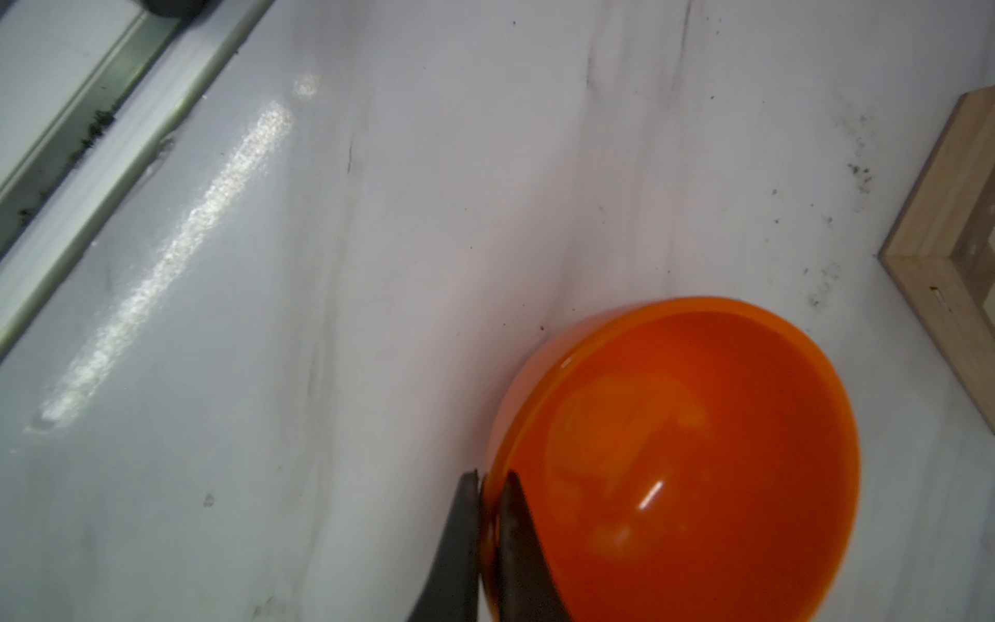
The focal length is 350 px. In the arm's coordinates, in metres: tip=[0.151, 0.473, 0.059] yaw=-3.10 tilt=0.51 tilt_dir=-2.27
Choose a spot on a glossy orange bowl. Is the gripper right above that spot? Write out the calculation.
Glossy orange bowl: pixel (675, 433)
Where the gripper would land: (449, 427)
Gap right in the image ~ 0.081 m
Gap up in the image ~ -0.001 m
Image right, in the arm's axes = (cos(yaw), sin(yaw)) = (cos(-3.10), sin(-3.10)) = (-0.999, -0.042)
Image up, in the arm's axes = (-sin(yaw), cos(yaw)) = (0.042, -0.999)
Move = gap right * image right + gap up * image up = 0.081 * (-0.999, -0.042) + (-0.001) * (0.042, -0.999) = (-0.081, -0.002) m
New position = tip + move = (0.151, 0.473) + (-0.081, -0.002) = (0.070, 0.471) m
Length of the move = sqrt((-0.081)**2 + (-0.002)**2) = 0.081 m
Lined up (within 0.02 m)? 0.081 >= 0.02, so no
